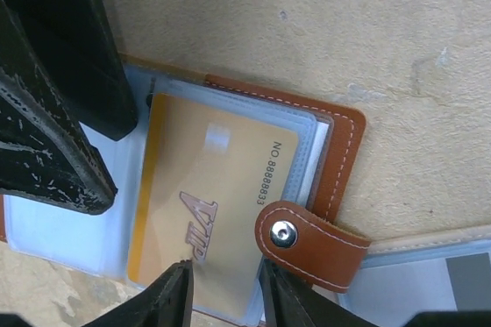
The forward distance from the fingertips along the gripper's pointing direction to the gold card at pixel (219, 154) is 0.9 inches.
